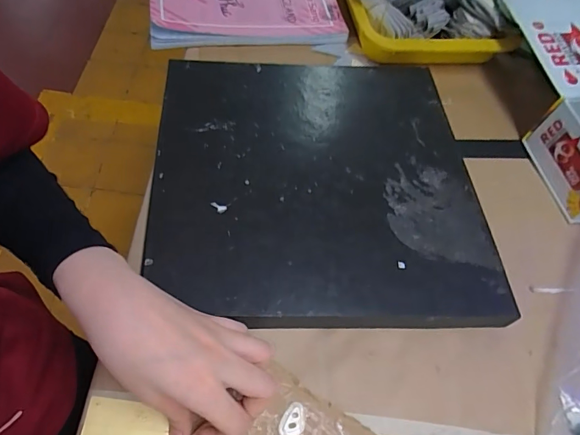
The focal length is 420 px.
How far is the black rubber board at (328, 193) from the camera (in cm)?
41.5
